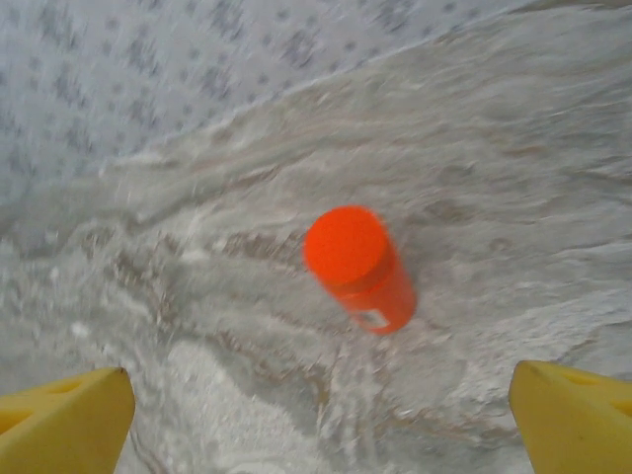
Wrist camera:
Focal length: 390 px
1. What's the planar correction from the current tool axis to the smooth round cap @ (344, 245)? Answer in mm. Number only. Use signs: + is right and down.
[+15, +27]
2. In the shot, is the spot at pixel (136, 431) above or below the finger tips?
below
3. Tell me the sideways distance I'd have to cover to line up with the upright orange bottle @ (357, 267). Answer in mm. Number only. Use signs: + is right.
+22
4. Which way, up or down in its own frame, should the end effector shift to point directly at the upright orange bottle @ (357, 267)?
down
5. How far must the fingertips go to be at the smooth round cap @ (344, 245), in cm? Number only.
13.3
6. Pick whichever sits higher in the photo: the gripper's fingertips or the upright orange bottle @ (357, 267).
the upright orange bottle @ (357, 267)
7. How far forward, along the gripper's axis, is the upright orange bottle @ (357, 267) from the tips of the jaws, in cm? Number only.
11.6
